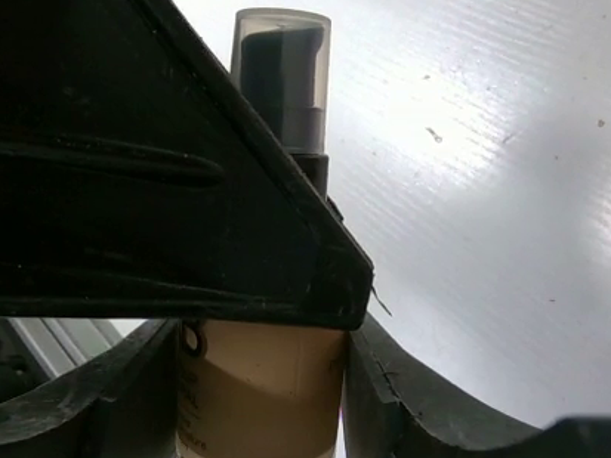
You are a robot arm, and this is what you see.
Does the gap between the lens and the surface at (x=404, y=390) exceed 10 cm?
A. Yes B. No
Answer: B. No
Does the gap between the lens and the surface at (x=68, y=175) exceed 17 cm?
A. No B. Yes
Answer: A. No
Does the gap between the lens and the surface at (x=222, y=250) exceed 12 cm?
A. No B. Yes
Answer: A. No
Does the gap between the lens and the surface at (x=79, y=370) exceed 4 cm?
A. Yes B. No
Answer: A. Yes
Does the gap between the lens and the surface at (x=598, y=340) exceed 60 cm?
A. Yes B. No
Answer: B. No
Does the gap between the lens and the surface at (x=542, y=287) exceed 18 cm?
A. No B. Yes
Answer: B. Yes
